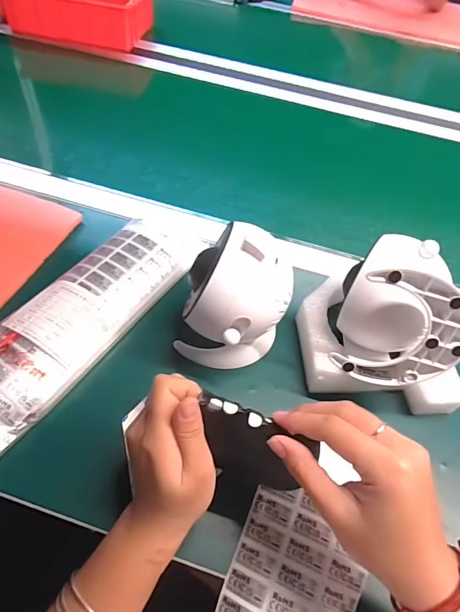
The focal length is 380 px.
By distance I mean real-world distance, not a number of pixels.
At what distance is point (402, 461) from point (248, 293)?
174 millimetres

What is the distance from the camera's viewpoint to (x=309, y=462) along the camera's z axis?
0.243 metres

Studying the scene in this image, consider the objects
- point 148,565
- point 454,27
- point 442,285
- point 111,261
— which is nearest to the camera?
point 148,565

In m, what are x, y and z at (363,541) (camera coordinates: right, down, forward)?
(0.077, 0.136, 0.221)

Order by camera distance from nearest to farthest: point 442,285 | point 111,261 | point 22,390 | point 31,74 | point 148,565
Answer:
point 148,565
point 442,285
point 22,390
point 111,261
point 31,74

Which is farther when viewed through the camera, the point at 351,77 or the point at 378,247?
the point at 351,77

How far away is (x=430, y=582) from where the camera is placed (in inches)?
8.43

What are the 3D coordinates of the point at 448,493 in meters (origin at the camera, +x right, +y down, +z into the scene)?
(0.204, 0.175, 0.358)

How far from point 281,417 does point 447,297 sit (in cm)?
17.0

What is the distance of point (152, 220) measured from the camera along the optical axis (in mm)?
491

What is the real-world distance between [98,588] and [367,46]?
58.52 inches

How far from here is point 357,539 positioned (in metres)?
0.221

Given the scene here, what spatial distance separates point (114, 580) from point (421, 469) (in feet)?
0.718

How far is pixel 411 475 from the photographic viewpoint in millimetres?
215

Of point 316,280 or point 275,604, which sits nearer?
point 275,604

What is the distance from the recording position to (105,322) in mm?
403

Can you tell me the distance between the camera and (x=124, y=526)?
28.1cm

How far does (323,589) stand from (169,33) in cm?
144.4

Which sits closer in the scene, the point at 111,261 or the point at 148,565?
the point at 148,565

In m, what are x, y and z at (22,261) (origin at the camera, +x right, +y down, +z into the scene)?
(-0.248, -0.053, 0.460)

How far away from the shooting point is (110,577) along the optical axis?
26.9 cm

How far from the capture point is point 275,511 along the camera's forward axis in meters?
0.320

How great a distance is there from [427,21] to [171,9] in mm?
759
